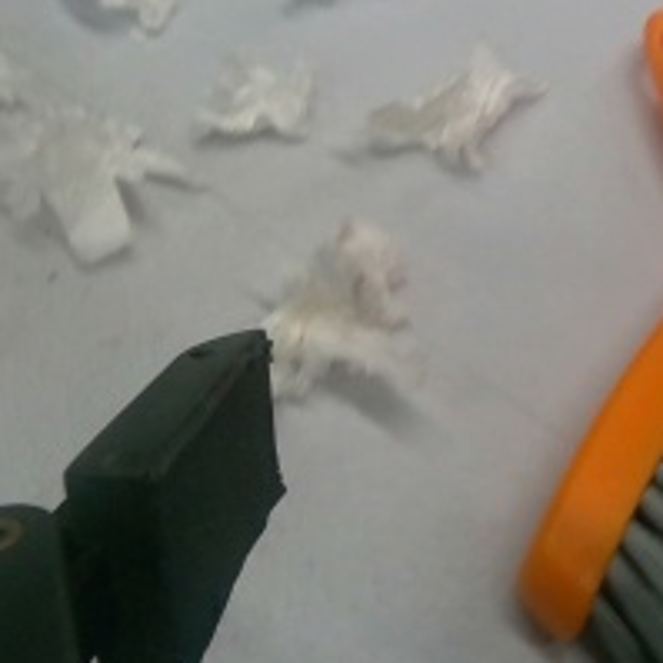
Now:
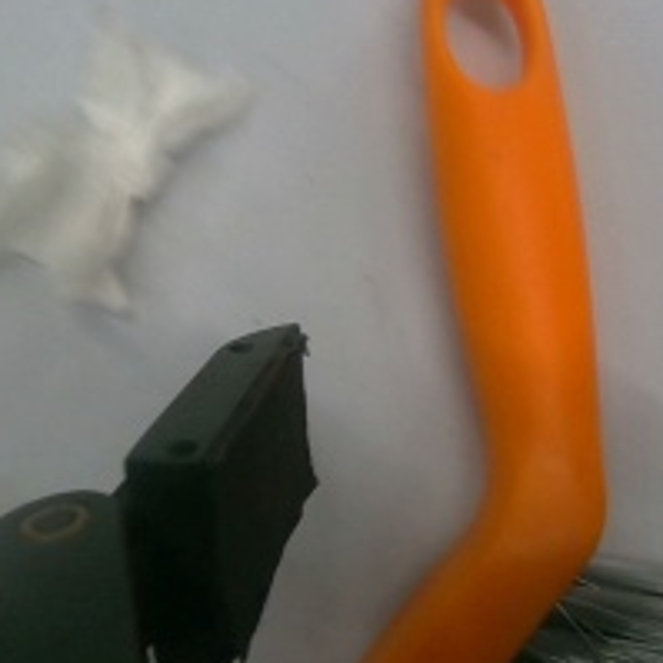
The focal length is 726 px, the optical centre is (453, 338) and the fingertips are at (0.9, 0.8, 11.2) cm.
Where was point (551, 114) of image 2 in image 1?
out of view
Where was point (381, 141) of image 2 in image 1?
[622, 110]
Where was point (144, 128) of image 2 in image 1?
[496, 88]
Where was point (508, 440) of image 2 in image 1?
out of view
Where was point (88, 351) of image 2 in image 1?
[453, 193]
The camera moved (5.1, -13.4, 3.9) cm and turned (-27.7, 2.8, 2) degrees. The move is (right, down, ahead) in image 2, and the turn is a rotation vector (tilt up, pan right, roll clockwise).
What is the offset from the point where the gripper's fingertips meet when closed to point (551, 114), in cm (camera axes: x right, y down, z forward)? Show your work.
In image 1: out of view, so can't triangulate
Depth ~ 12.0 cm
Right of the camera = (x - centre x) * depth / focal length = (551 - 453) * 12.0 / 726 = 1.6 cm
Down from the camera = (y - centre y) * depth / focal length = (114 - 338) * 12.0 / 726 = -3.7 cm
From the fingertips = (right, down, depth) - fingertips = (1.6, -3.7, 12.0) - (0.9, 0.8, 11.2) = (0.7, -4.5, 0.8) cm
Would closing now pinch that exact spot? no
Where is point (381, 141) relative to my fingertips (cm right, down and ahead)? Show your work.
In image 1: (622, 110)
Lens distortion: small
Without the rotation = (622, 110) rotated by (27.7, -2.8, -2) degrees = (618, -393)
Shift in y = -393 - 141 = -534 px
Pixels from centre = -393 - 338 = -731 px
Depth = (focal length * move down - pixels from centre * move ahead) / shift = (726 * (-13.4) - (-731) * 3.9) / (-534) = (-9728.4 - (-2850.9)) / (-534) = -6877.5 / (-534) = 12.9 cm
Right of the camera = (x - centre x) * depth / focal length = (381 - 453) * 12.9 / 726 = -1.3 cm
Down from the camera = (y - centre y) * depth / focal length = (141 - 338) * 12.9 / 726 = -3.5 cm
From the fingertips = (right, down, depth) - fingertips = (-1.3, -3.5, 12.9) - (0.9, 0.8, 11.2) = (-2.2, -4.3, 1.7) cm
Would closing now pinch that exact spot? no
